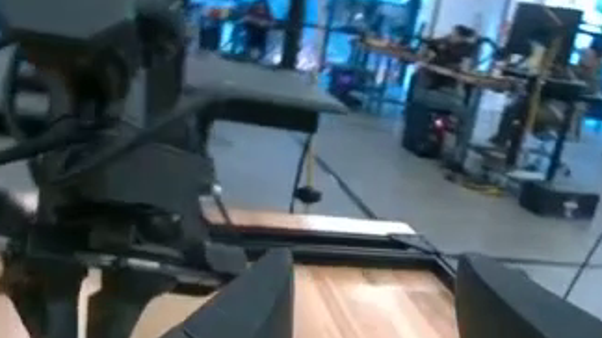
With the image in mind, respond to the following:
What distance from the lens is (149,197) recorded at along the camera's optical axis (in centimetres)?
30.1

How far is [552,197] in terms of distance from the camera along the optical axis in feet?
13.755

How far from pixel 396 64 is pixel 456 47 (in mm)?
644

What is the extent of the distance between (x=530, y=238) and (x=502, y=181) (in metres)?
0.947

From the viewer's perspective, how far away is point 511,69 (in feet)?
14.817

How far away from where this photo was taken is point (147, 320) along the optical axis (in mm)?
563

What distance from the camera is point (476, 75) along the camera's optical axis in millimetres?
4849

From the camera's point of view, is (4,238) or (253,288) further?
(4,238)

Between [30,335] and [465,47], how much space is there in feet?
16.859

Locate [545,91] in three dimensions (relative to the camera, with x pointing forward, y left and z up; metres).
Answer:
(4.481, -1.842, 0.577)

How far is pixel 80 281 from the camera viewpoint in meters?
0.319

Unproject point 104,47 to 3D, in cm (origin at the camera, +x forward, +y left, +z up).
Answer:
(30.2, 9.5, 5.9)

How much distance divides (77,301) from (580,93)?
4671 mm

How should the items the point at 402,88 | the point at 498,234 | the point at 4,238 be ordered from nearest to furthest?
1. the point at 4,238
2. the point at 498,234
3. the point at 402,88

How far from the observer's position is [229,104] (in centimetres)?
107.0

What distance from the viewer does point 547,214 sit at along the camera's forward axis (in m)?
4.216

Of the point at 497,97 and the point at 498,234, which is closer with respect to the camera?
the point at 498,234

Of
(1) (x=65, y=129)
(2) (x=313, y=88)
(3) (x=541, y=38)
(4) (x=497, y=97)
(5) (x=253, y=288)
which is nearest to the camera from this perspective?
(5) (x=253, y=288)

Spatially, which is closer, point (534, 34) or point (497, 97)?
point (534, 34)

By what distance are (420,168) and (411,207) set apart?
1132 mm

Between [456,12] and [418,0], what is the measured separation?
34.8 cm

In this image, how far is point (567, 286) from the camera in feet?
9.880

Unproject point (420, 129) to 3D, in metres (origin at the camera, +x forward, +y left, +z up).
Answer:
(5.283, -1.060, 0.345)
